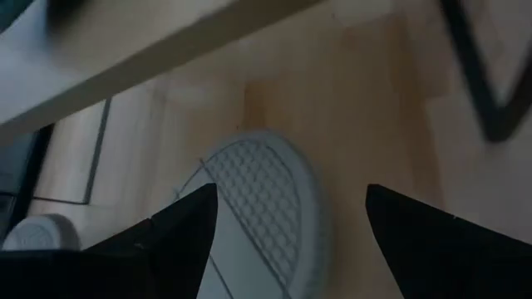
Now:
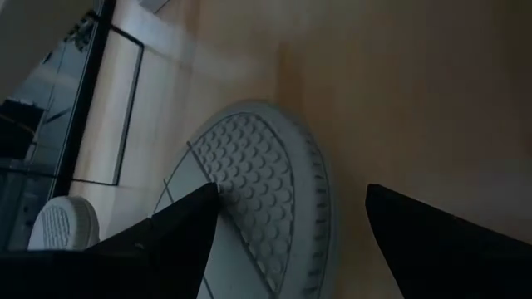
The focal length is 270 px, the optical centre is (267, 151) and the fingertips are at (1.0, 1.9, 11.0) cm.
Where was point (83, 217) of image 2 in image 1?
[66, 230]
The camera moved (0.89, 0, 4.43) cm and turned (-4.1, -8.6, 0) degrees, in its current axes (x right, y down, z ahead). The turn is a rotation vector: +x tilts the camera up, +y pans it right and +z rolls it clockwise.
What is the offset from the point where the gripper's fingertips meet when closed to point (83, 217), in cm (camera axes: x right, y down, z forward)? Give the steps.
In image 1: (66, 230)
Lens distortion: small
Without the rotation = (66, 230) rotated by (4.1, 8.6, 0) degrees = (126, 203)
Shift in x = 126 - 83 = 43 px
Pixels from centre = 126 - 267 = -141 px
Depth = (focal length * move right - pixels from centre * move ahead) / shift = (270 * 0.89 - (-141) * 4.43) / 43 = (240.3 - (-624.63)) / 43 = 864.93 / 43 = 20.1 cm
Right of the camera ~ -13.9 cm
Down from the camera ~ 4.9 cm
Offset = (right, down, depth) - fingertips = (-13.9, 4.9, 20.1) - (1.0, 1.9, 11.0) = (-14.9, 3.0, 9.1) cm
Between the fingers? no
